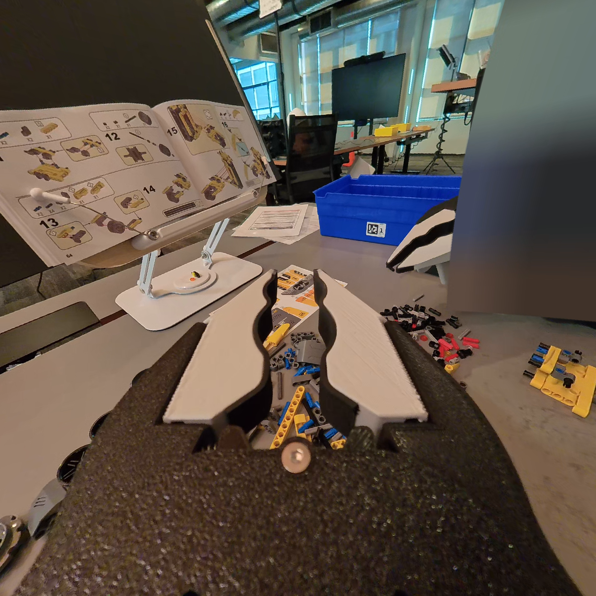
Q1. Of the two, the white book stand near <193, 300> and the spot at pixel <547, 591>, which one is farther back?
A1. The white book stand near <193, 300>.

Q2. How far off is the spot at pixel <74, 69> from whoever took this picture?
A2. Approx. 9.8 inches.

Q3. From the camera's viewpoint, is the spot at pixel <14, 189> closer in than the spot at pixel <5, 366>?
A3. Yes.

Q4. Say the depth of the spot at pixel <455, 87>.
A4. Approx. 50.8 inches.

